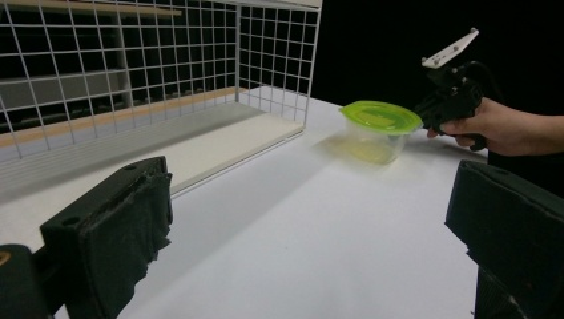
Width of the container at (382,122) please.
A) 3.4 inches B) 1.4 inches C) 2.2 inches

A) 3.4 inches

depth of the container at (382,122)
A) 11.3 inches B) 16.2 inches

B) 16.2 inches

